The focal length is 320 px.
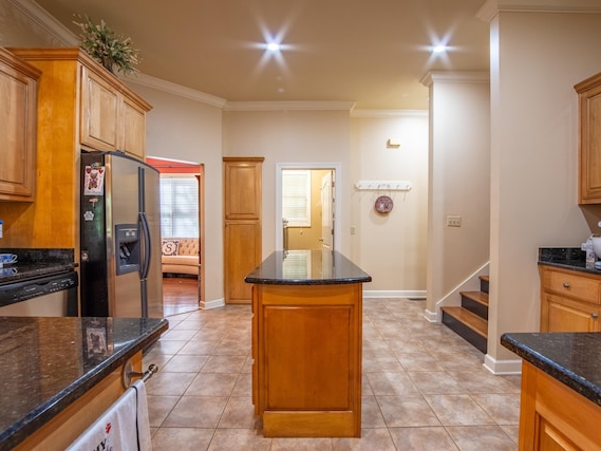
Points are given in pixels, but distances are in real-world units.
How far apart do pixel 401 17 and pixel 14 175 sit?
10.6 feet

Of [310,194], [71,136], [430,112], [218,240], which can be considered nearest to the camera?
[71,136]

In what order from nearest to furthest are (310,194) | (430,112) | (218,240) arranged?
(430,112)
(218,240)
(310,194)

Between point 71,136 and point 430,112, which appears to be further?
point 430,112

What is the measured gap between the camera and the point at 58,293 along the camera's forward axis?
216cm

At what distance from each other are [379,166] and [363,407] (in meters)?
3.72

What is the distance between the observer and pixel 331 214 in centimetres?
482

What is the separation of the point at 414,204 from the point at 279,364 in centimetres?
392

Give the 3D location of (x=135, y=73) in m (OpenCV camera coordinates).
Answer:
(-1.81, -1.68, 3.58)

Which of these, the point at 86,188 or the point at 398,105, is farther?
the point at 398,105

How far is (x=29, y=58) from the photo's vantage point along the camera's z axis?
232cm

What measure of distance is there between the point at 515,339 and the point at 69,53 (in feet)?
10.0

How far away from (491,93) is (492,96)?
0.05 metres

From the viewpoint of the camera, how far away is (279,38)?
316cm

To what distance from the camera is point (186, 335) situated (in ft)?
11.5

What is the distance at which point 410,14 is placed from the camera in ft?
9.04

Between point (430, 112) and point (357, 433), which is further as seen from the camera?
point (430, 112)

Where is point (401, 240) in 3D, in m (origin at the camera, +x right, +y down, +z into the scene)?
(1.61, 0.23, 5.05)

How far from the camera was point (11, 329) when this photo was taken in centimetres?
90

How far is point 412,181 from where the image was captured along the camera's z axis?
5.04 metres

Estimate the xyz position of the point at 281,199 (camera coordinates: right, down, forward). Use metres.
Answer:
(-0.28, -0.39, 4.75)

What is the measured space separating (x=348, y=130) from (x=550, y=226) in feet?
9.64

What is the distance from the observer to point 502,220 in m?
2.54
